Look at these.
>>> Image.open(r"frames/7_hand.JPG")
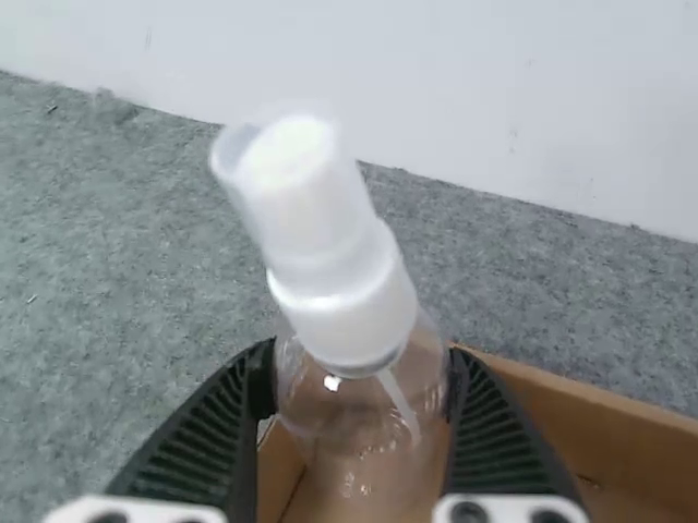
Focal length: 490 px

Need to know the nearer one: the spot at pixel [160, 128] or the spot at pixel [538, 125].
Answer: the spot at pixel [538, 125]
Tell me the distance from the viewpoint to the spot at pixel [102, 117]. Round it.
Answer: 13 inches
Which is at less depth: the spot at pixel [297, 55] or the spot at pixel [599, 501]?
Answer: the spot at pixel [599, 501]
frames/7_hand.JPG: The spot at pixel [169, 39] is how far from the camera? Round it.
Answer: 12 inches
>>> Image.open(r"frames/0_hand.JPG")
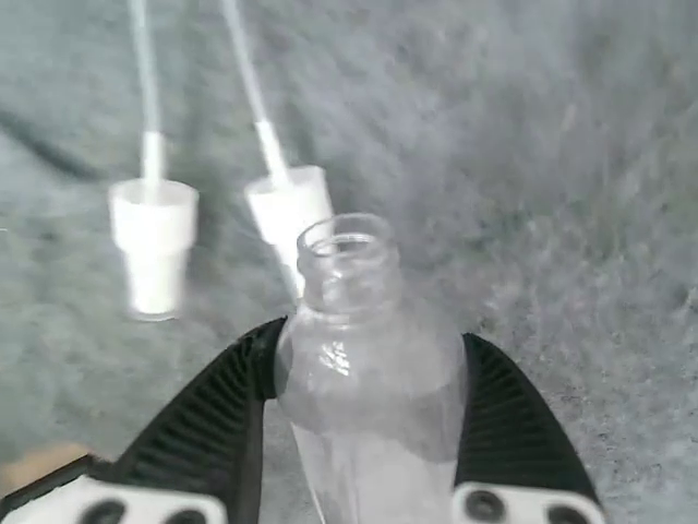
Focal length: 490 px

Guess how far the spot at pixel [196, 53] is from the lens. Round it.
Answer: 6 inches
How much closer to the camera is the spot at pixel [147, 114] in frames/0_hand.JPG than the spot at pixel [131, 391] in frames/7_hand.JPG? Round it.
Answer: 2 inches
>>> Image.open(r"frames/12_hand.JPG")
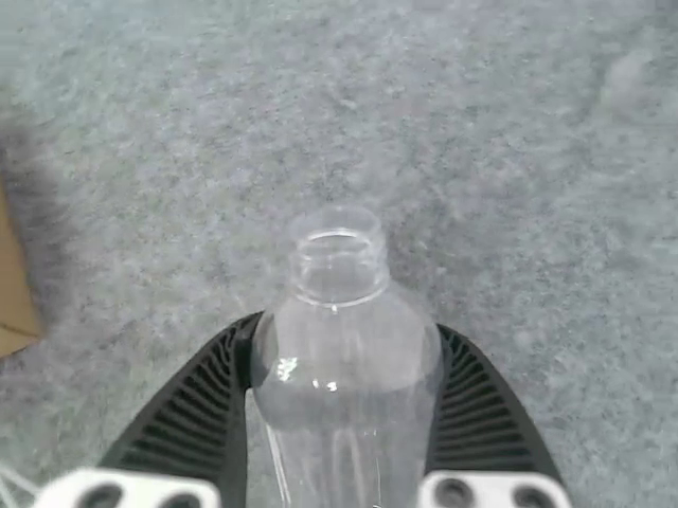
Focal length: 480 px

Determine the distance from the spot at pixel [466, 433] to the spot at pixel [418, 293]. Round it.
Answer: 7 inches
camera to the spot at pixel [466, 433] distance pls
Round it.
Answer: 4 inches
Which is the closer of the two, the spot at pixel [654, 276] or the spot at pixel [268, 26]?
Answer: the spot at pixel [654, 276]
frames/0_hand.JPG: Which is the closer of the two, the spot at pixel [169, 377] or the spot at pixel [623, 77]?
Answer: the spot at pixel [623, 77]
